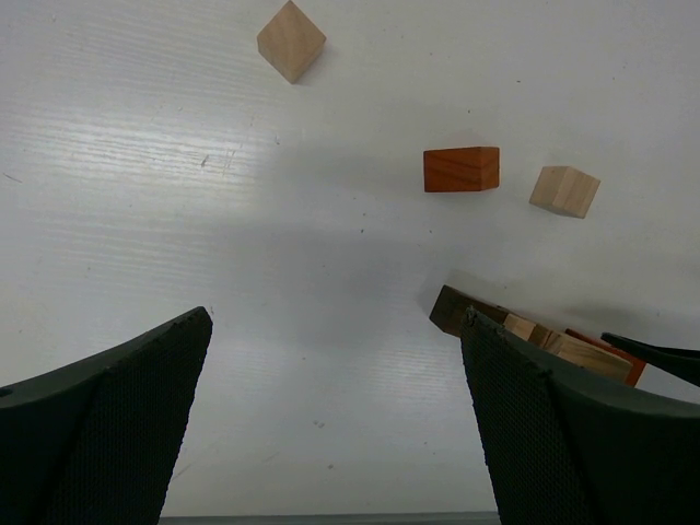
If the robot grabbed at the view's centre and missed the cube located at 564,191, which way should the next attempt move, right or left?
Right
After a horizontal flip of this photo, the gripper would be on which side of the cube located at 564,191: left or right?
Right
